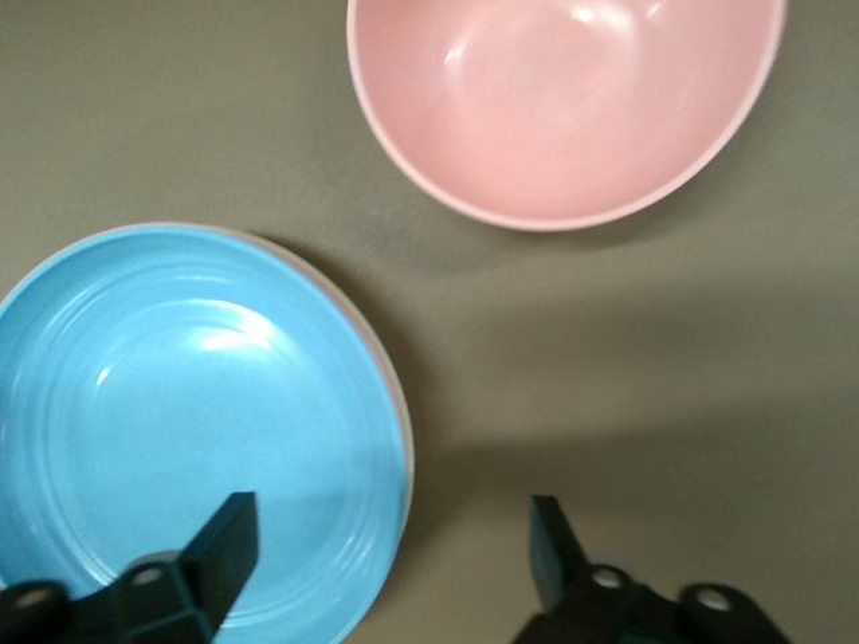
(1) For alignment with the pink plate at x=541, y=114, would you move the gripper left or right?
Solution: Horizontally, the pink plate at x=541, y=114 is offset from the gripper to the right.
(2) How big a vertical shift, in the gripper's frame, aims the gripper at the pink plate at x=541, y=114? Report lengths in cm.
Solution: The vertical component of the pink plate at x=541, y=114's offset from the gripper axis, in the wrist image, is 13.9cm up.
(3) To center the blue plate at x=185, y=368 on the gripper's axis, what sideways and vertical motion is required? Report lengths in cm.
Solution: In the plane perpendicular to the gripper's axis, the tool must move to align with the blue plate at x=185, y=368 by 10.1cm left and 3.1cm up.
